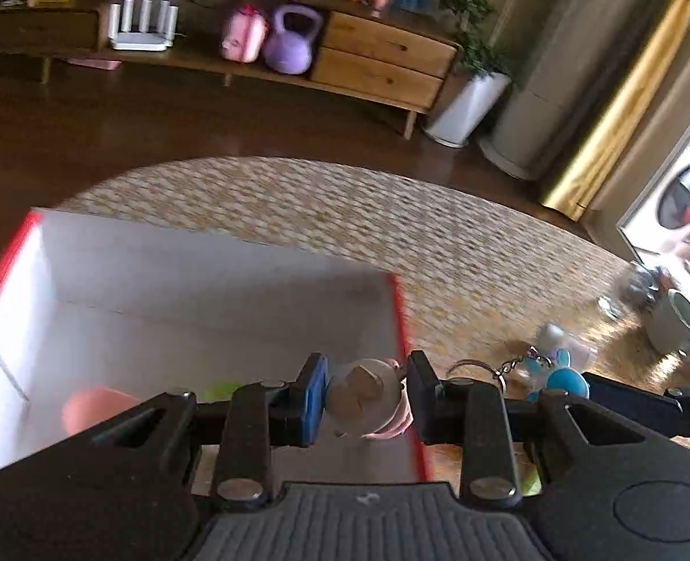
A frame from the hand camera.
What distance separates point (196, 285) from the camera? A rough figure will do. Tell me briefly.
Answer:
0.31m, roughly.
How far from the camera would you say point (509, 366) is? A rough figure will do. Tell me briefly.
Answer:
Roughly 0.43m.
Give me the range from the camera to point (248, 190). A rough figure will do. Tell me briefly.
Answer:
0.49m, roughly.
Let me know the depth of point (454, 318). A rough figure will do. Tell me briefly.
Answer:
About 0.46m.
